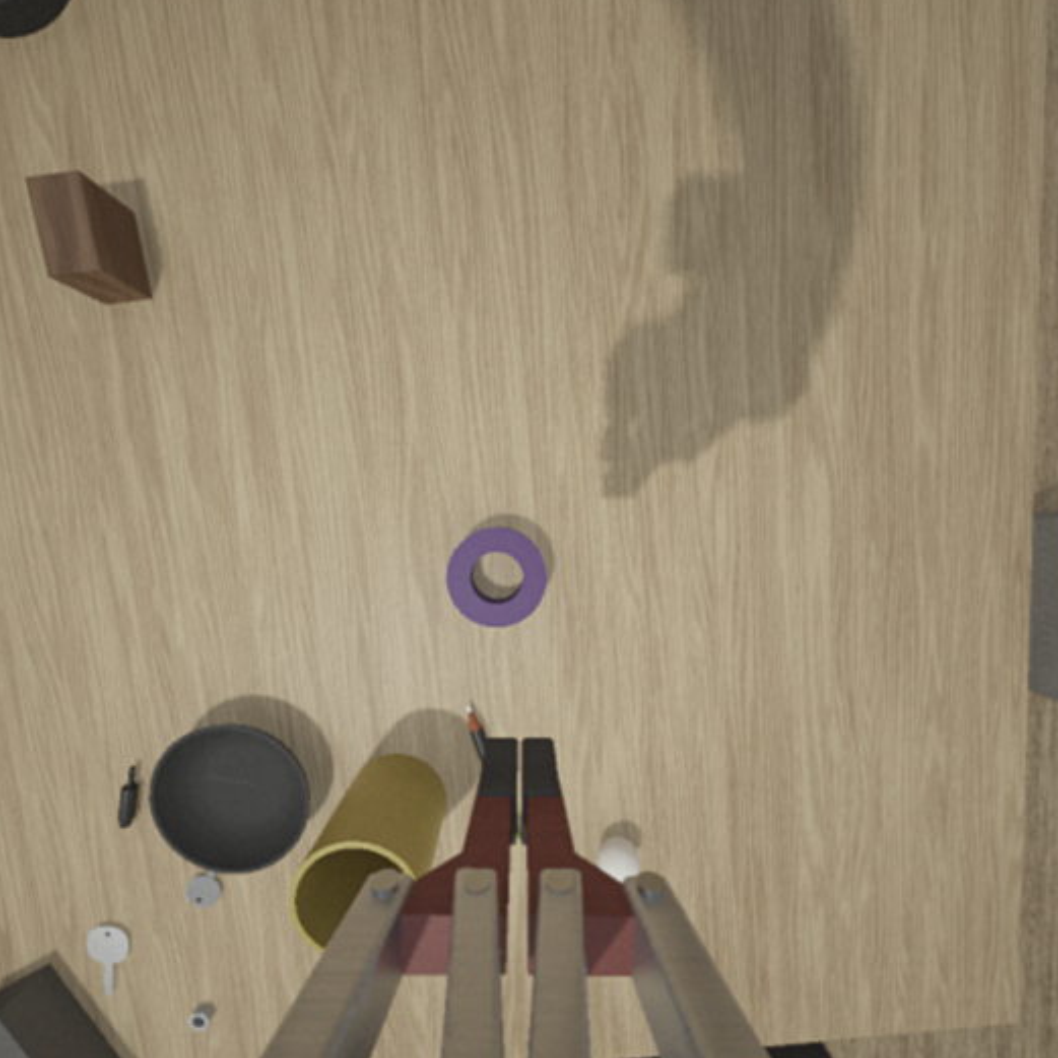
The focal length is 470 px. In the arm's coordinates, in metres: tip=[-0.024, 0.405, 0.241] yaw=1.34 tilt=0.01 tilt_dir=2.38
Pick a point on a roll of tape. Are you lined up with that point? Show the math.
Roll of tape: pixel (496, 608)
Spot straight below the gripper: (519, 619)
Offset right in the picture ≈ -0.014 m
Offset up in the picture ≈ 0.006 m
Picture right, in the arm's axes = (cos(yaw), sin(yaw)) = (cos(1.34), sin(1.34)) = (0.229, 0.973)
Picture up, in the arm's axes = (-sin(yaw), cos(yaw)) = (-0.973, 0.229)
Move = offset right × picture right + offset up × picture up = -0.014 × (0.229, 0.973) + 0.006 × (-0.973, 0.229) = (-0.009, -0.012) m
Goal = tip + move = (-0.024, 0.405) + (-0.009, -0.012) = (-0.033, 0.393) m
Length of the move = √((-0.009)² + (-0.012)²) = 0.015 m
Lined up (within 0.02 m)? 0.015 < 0.02, so yes
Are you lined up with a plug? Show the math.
Plug: pixel (128, 801)
Spot straight below the gripper: (519, 619)
Offset right in the picture ≈ -0.255 m
Offset up in the picture ≈ -0.126 m
Picture right, in the arm's axes = (cos(yaw), sin(yaw)) = (cos(1.34), sin(1.34)) = (0.229, 0.973)
Picture up, in the arm's axes = (-sin(yaw), cos(yaw)) = (-0.973, 0.229)
Move = offset right × picture right + offset up × picture up = -0.255 × (0.229, 0.973) + (-0.126) × (-0.973, 0.229) = (0.064, -0.277) m
Goal = tip + move = (-0.024, 0.405) + (0.064, -0.277) = (0.040, 0.128) m
Length of the move = √(0.064² + (-0.277)²) = 0.284 m
Lined up (within 0.02 m)? 0.284 ≥ 0.02, so no
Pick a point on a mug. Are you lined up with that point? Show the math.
Mug: pixel (376, 819)
Spot straight below the gripper: (519, 619)
Offset right in the picture ≈ -0.076 m
Offset up in the picture ≈ -0.098 m
Picture right, in the arm's axes = (cos(yaw), sin(yaw)) = (cos(1.34), sin(1.34)) = (0.229, 0.973)
Picture up, in the arm's axes = (-sin(yaw), cos(yaw)) = (-0.973, 0.229)
Move = offset right × picture right + offset up × picture up = -0.076 × (0.229, 0.973) + (-0.098) × (-0.973, 0.229) = (0.078, -0.096) m
Goal = tip + move = (-0.024, 0.405) + (0.078, -0.096) = (0.054, 0.309) m
Length of the move = √(0.078² + (-0.096)²) = 0.124 m
Lined up (within 0.02 m)? 0.124 ≥ 0.02, so no
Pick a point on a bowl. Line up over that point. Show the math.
Bowl: pixel (230, 799)
Spot straight below the gripper: (519, 619)
Offset right in the picture ≈ -0.192 m
Offset up in the picture ≈ -0.127 m
Picture right, in the arm's axes = (cos(yaw), sin(yaw)) = (cos(1.34), sin(1.34)) = (0.229, 0.973)
Picture up, in the arm's axes = (-sin(yaw), cos(yaw)) = (-0.973, 0.229)
Move = offset right × picture right + offset up × picture up = -0.192 × (0.229, 0.973) + (-0.127) × (-0.973, 0.229) = (0.080, -0.216) m
Goal = tip + move = (-0.024, 0.405) + (0.080, -0.216) = (0.056, 0.189) m
Length of the move = √(0.080² + (-0.216)²) = 0.230 m
Lined up before moving (within 0.02 m)? 0.230 ≥ 0.02, so no
